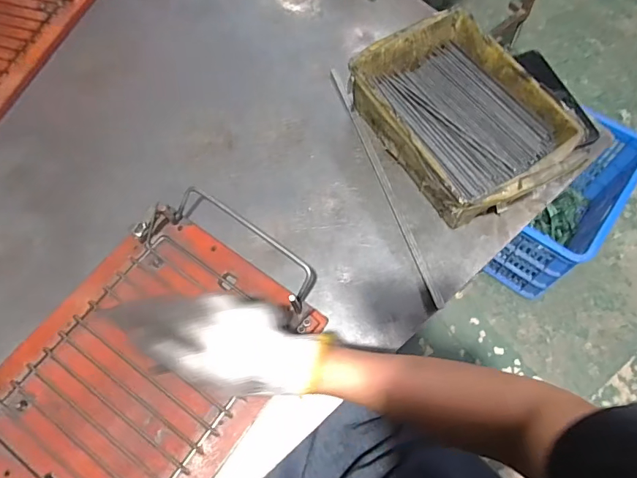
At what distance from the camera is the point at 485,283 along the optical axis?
120.4 centimetres

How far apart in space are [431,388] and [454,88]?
1.268 ft

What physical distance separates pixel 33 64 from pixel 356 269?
54.1 centimetres

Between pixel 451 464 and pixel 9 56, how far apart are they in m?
0.785

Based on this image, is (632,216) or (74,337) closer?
(74,337)

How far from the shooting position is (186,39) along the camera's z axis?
0.674m

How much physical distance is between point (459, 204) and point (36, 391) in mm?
466

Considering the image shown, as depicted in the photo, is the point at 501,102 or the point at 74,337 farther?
the point at 501,102

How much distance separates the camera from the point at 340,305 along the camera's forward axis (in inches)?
19.32

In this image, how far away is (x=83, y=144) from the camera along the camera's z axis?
0.592 meters

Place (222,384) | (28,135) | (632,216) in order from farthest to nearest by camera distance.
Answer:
(632,216), (28,135), (222,384)

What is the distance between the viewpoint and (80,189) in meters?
0.566

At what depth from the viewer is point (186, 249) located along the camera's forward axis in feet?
1.686

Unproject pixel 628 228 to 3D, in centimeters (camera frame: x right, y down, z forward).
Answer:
(89.8, -3.2, 120.3)

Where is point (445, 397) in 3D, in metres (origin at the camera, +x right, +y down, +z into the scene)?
(0.097, 0.121, 0.331)

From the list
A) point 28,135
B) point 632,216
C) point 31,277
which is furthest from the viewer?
point 632,216

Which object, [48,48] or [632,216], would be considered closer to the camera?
[48,48]

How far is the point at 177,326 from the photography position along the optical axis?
0.340 m

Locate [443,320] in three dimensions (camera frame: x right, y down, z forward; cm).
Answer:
(33.6, 21.7, 115.5)

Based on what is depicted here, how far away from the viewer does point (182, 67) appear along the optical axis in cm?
64.8

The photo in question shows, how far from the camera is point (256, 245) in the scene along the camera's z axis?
1.714 feet

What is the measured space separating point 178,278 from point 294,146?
0.718ft

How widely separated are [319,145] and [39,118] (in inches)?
14.59
